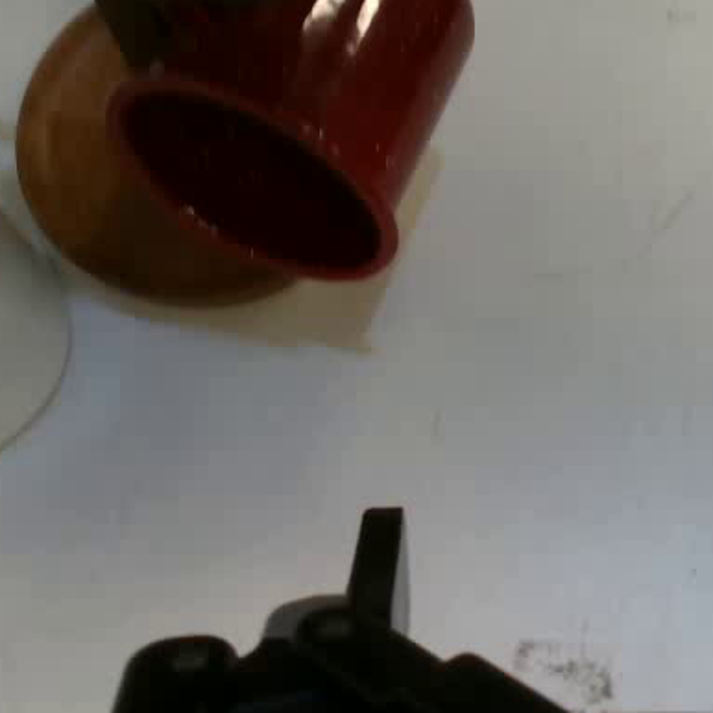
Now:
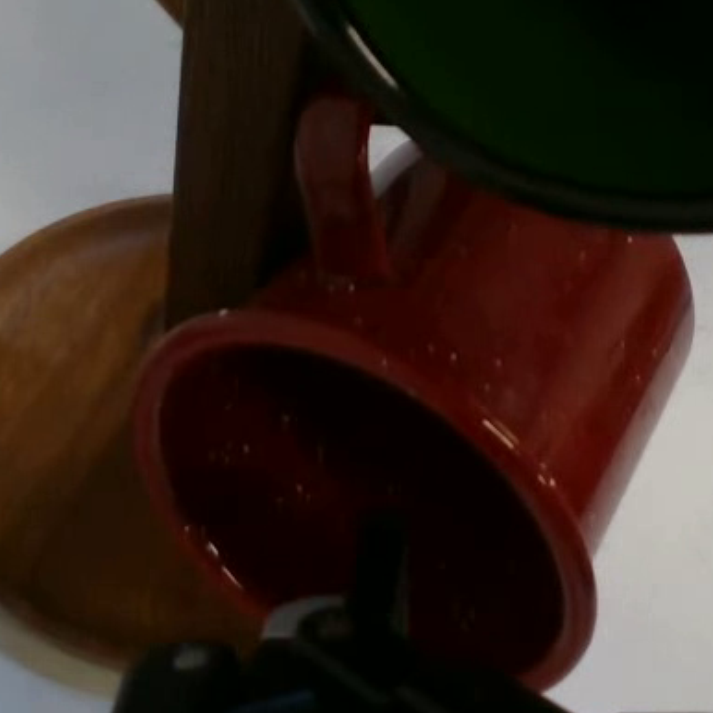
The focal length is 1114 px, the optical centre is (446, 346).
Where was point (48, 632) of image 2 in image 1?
[137, 293]
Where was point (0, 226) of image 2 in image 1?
[39, 32]
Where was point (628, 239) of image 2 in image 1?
out of view
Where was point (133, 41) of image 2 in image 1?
out of view
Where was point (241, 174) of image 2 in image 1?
out of view
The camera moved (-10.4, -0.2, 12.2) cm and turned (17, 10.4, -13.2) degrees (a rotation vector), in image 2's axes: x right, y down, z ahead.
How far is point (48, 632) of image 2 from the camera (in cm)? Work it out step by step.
In image 1: (137, 293)
Lens distortion: small
Without the rotation = (137, 293) rotated by (-17, -10.4, 13.2) degrees = (-121, 533)
Parallax in x = -121 - 48 = -169 px
Pixels from centre = -121 - 446 = -567 px
Depth = (focal length × move right - pixels from centre × move ahead) / parallax = (1114 × (-10.4) - (-567) × 12.2) / (-169) = (-11585.6 - (-6917.4)) / (-169) = -4668.2 / (-169) = 27.6 cm
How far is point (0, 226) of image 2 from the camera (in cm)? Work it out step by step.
In image 1: (39, 32)
Lens distortion: small
Without the rotation = (39, 32) rotated by (-17, -10.4, 13.2) degrees = (-130, 248)
Parallax in x = -130 - 0 = -130 px
Pixels from centre = -130 - 446 = -576 px
Depth = (focal length × move right - pixels from centre × move ahead) / parallax = (1114 × (-10.4) - (-576) × 12.2) / (-130) = (-11585.6 - (-7027.2)) / (-130) = -4558.4 / (-130) = 35.1 cm
